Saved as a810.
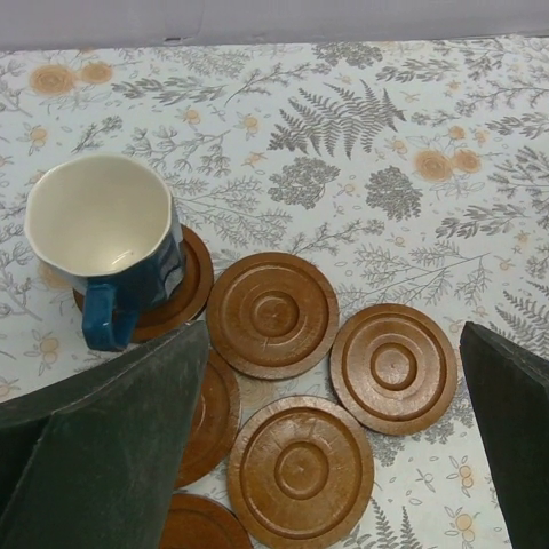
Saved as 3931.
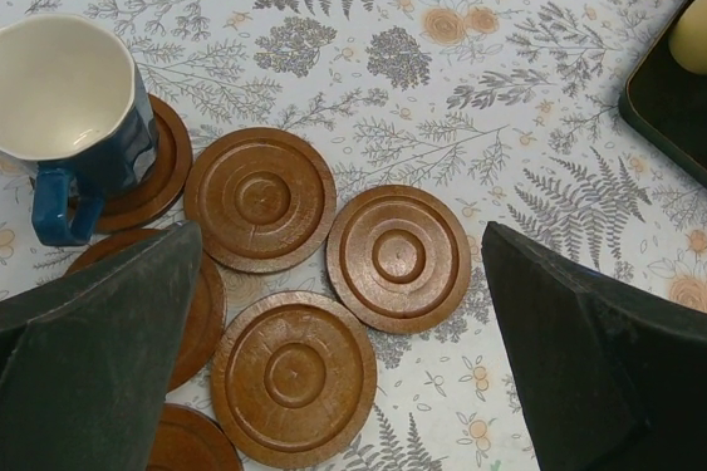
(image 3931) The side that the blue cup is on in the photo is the left.
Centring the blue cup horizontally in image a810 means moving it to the right.
